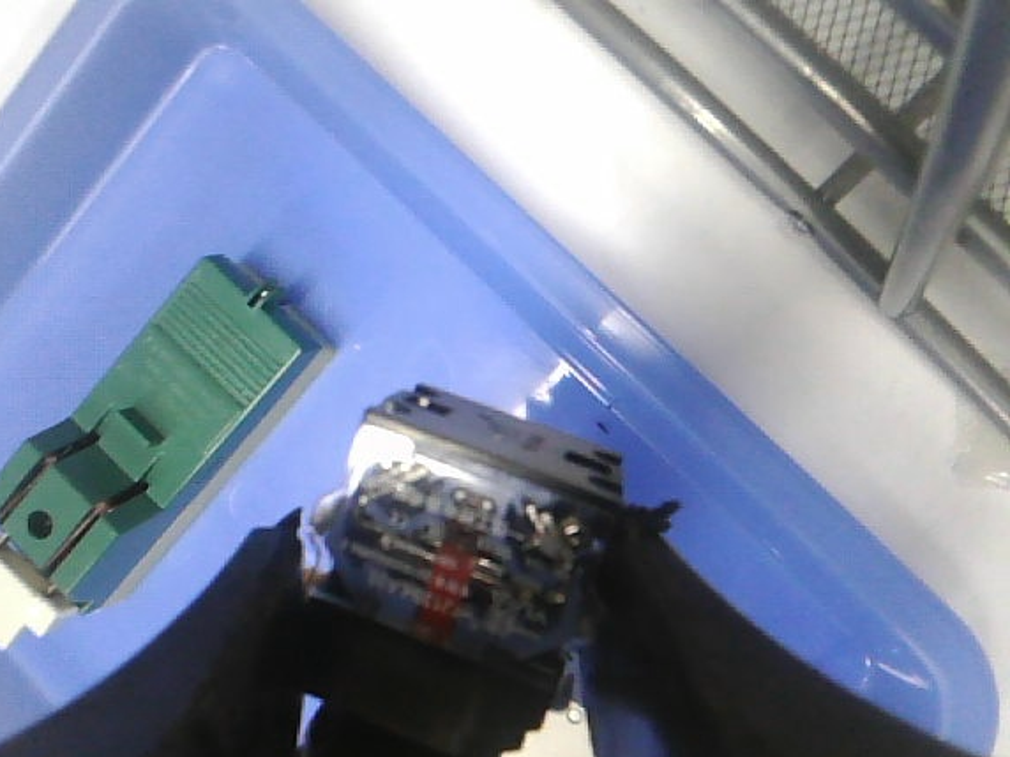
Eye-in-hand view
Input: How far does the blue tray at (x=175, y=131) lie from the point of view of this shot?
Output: 29 centimetres
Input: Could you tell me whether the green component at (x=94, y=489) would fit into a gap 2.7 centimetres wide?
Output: no
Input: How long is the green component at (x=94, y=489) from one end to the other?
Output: 11 centimetres
